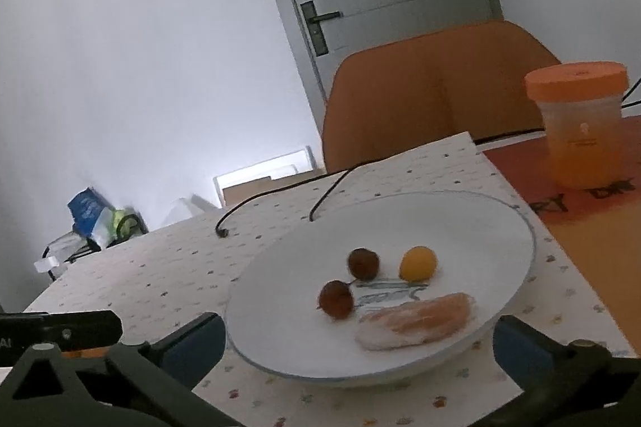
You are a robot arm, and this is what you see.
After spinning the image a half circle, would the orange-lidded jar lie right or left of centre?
left
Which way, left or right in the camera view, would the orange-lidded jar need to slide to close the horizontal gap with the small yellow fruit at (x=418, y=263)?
left
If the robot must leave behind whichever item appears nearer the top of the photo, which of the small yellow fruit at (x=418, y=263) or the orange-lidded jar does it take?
the small yellow fruit
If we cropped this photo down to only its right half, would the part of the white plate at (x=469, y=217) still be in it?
yes
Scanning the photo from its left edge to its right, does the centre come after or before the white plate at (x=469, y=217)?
before
